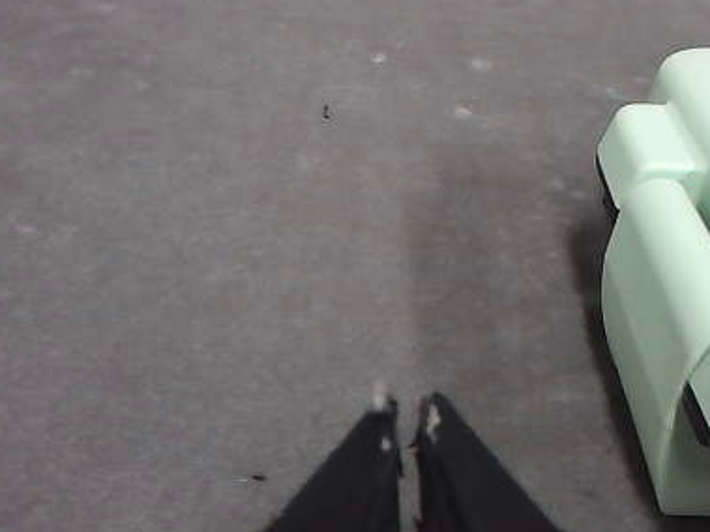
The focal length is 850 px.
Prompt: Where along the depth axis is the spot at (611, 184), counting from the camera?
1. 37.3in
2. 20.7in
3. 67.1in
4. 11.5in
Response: 4.

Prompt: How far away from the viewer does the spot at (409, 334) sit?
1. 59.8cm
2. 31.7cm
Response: 2.

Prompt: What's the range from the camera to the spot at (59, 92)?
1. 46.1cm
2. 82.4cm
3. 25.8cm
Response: 1.

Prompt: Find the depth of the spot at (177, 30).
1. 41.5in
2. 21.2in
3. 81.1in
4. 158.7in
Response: 2.

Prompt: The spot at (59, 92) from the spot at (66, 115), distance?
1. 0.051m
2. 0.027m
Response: 2.

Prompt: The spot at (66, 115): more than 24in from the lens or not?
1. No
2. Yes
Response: 1.

